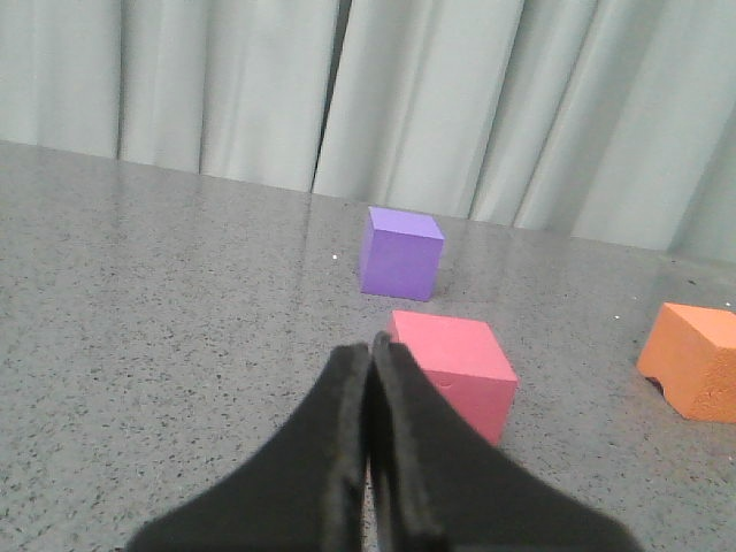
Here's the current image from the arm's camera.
sensor-to-surface at (631, 301) distance (millimetres) ... 583
sensor-to-surface at (657, 183) distance (millimetres) ... 763
sensor-to-surface at (223, 115) distance (millimetres) ... 694
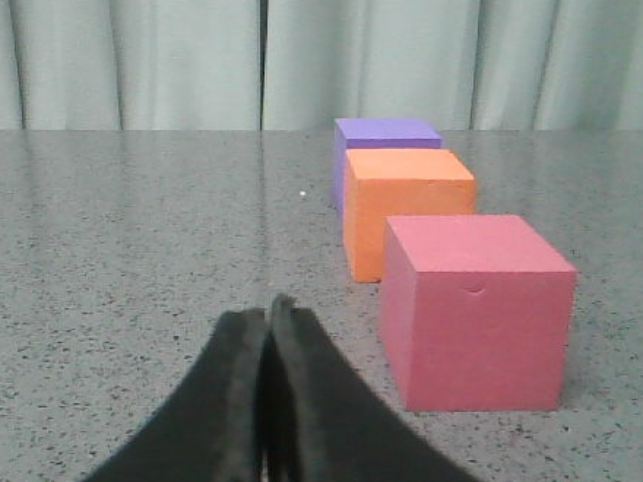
sensor-to-surface at (231, 343) distance (millimetres) ... 104
sensor-to-surface at (250, 234) distance (millimetres) ... 457
sensor-to-surface at (630, 444) distance (millimetres) ... 277
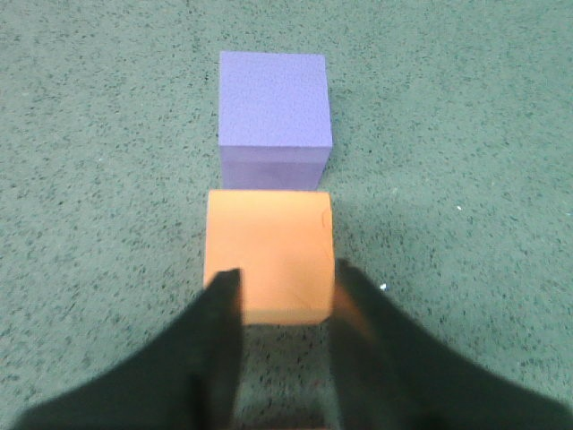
sensor-to-surface at (58, 400) distance (millimetres) ... 65
sensor-to-surface at (154, 292) distance (millimetres) ... 257
sensor-to-surface at (493, 168) distance (millimetres) ... 309
